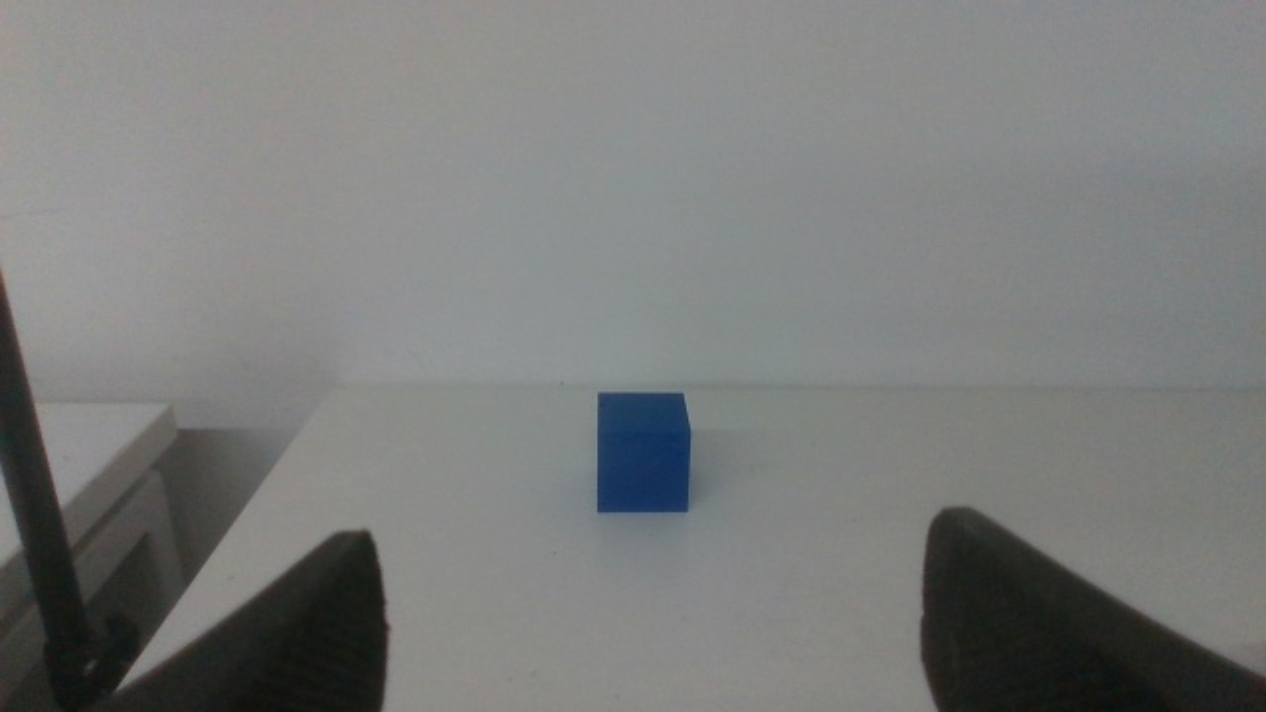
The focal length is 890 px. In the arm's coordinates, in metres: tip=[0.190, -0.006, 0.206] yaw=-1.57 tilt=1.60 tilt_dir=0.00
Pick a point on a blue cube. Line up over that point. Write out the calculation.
Blue cube: pixel (643, 422)
Spot straight below the gripper: below the picture
Error right in the picture ≈ 0.002 m
Error up in the picture ≈ 0.341 m
Picture right, in the arm's axes = (cos(yaw), sin(yaw)) = (cos(-1.57), sin(-1.57)) = (0.001, -1.000)
Picture up, in the arm's axes = (-sin(yaw), cos(yaw)) = (1.000, 0.001)
Move = error right × picture right + error up × picture up = 0.002 × (0.001, -1.000) + 0.341 × (1.000, 0.001) = (0.341, -0.002) m
New position = tip + move = (0.190, -0.006) + (0.341, -0.002) = (0.531, -0.008) m
Distance to move = √(0.341² + (-0.002)²) = 0.341 m
Already lined up (within 0.02 m)? 0.341 ≥ 0.02, so no
